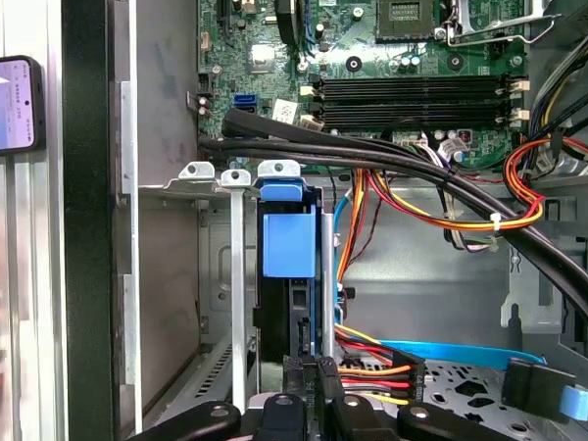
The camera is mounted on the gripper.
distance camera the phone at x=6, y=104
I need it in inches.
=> 12.4
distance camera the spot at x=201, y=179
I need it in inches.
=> 6.3
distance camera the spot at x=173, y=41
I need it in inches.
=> 10.2
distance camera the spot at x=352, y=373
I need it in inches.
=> 6.4
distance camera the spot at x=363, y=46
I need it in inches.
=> 11.5
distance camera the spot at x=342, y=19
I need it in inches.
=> 11.6
